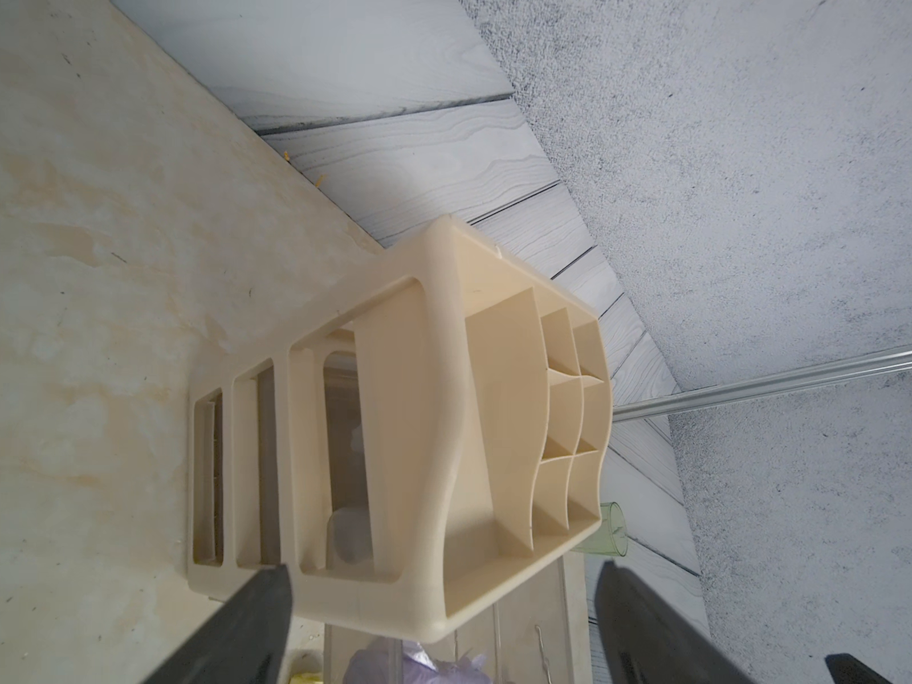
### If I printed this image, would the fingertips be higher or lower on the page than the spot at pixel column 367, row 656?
higher

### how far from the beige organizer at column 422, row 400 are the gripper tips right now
2.9 inches

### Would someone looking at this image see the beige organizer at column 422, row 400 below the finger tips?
no

